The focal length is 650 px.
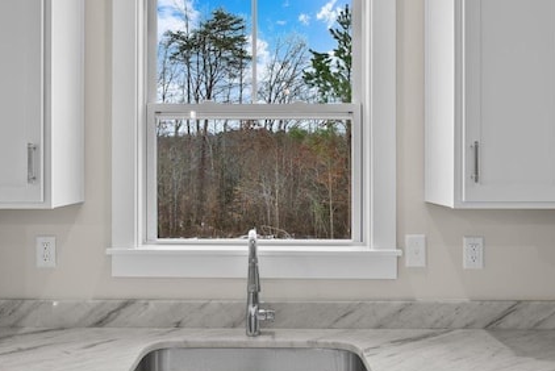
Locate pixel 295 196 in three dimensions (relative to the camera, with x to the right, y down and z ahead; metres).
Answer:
(0.06, 0.04, 2.39)

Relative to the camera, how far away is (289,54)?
7.85ft

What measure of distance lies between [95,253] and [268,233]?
63 centimetres

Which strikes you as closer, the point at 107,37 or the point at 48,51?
the point at 48,51

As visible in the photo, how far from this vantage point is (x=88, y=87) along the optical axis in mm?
2251

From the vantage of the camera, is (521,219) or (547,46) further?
(521,219)

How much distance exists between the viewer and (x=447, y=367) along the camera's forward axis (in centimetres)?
184

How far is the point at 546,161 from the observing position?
1.95m

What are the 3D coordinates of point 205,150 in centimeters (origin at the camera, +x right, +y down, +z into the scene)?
(-27, -13, 238)

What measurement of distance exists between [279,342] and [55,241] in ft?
2.83

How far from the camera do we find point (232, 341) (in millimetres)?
2098

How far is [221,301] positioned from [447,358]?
770 mm

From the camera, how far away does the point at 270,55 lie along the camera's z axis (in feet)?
7.83

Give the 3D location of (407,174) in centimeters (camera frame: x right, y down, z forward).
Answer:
(45, -4, 228)

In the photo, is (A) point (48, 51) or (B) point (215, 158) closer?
(A) point (48, 51)

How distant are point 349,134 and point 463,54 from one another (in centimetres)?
58

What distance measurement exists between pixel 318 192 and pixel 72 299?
96cm

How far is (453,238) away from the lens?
7.51 ft

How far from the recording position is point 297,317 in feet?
7.38

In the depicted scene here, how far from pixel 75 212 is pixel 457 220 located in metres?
1.34

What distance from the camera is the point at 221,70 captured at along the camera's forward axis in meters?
2.38
